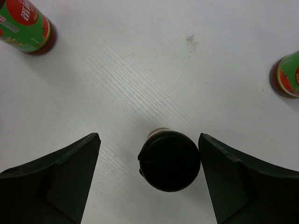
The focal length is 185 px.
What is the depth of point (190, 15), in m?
0.232
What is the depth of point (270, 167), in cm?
7.8
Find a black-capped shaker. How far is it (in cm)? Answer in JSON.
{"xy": [169, 160], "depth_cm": 11.9}
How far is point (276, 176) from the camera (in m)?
0.060
